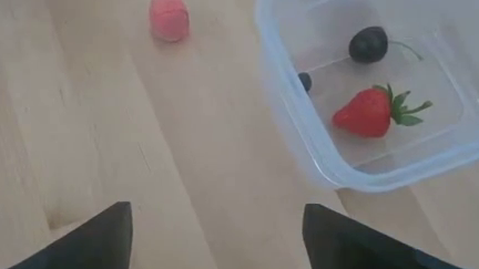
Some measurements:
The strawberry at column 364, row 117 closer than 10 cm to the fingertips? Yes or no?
no
